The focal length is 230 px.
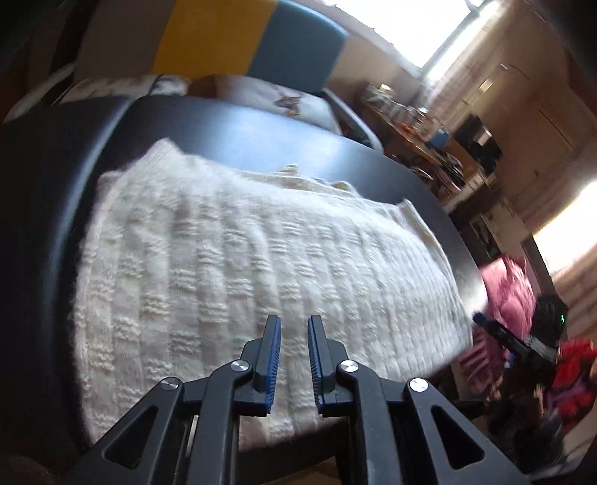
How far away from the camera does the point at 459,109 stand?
4.031 feet

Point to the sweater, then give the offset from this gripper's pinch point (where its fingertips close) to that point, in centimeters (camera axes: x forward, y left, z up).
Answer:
(261, 269), offset (3.5, 2.4, 2.8)

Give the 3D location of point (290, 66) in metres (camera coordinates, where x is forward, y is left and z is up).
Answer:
(0.729, 0.015, 0.830)

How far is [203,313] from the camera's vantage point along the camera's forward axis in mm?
135

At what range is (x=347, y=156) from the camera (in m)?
0.470

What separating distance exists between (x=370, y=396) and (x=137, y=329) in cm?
13.0

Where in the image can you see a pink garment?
[511, 291]

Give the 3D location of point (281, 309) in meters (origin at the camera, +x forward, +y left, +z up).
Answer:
(0.157, 0.008, -0.035)

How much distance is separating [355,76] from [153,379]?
1634 mm

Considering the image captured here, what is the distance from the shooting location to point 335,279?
0.628 feet

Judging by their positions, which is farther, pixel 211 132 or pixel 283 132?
pixel 283 132

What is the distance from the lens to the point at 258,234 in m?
0.183

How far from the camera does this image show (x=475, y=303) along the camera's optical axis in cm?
44.1

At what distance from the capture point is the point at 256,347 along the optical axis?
9.3 centimetres

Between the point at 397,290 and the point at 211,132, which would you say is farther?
the point at 211,132

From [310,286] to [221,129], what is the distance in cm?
29.6

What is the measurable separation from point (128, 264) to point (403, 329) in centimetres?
24.1

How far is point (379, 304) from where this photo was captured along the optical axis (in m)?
0.199

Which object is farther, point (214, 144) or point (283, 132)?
point (283, 132)
